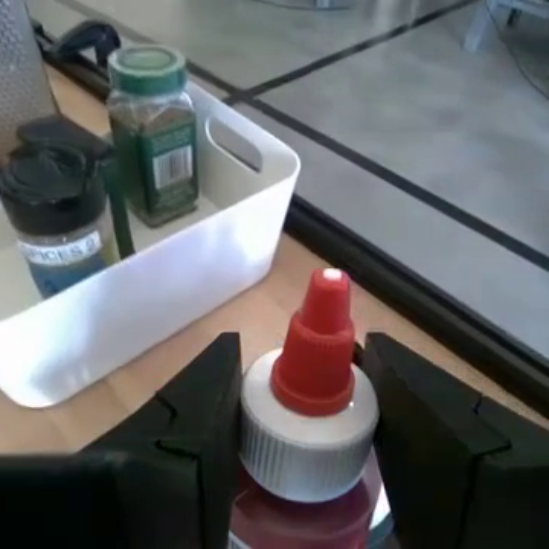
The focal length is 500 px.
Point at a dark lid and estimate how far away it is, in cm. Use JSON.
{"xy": [46, 177], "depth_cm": 21.0}
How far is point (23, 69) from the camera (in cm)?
33.6
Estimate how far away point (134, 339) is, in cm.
26.2
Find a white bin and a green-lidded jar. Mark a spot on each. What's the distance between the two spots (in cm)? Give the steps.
White bin: pixel (46, 345), depth ≈ 21.6 cm
Green-lidded jar: pixel (148, 104), depth ≈ 29.2 cm
Offset across the image ≈ 13.4 cm
Depth offset = 29.2 - 21.6 = 7.6 cm
Total distance = √(offset across the image² + depth offset²) = √(13.4² + 7.6²) = 15.4 cm
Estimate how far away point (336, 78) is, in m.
2.408
